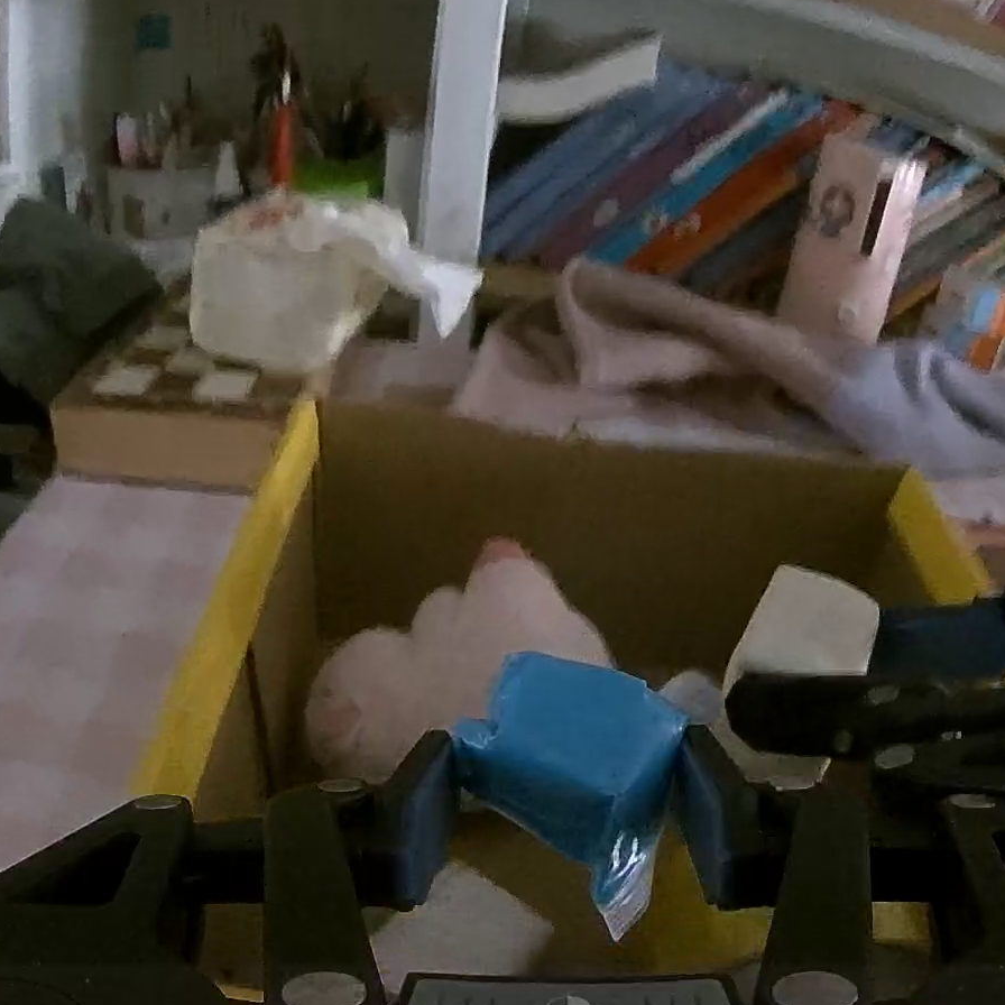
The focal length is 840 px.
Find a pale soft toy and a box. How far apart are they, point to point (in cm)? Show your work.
Pale soft toy: pixel (392, 684), depth ≈ 26.3 cm
Box: pixel (379, 503), depth ≈ 31.2 cm
Gap across the image ≈ 6.3 cm
Depth gap = 31.2 − 26.3 = 4.9 cm
Total distance = √(gap across the image² + depth gap²) = √(6.3² + 4.9²) = 8.0 cm
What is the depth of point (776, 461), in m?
0.311
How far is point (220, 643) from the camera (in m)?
0.199
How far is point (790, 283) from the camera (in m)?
0.624
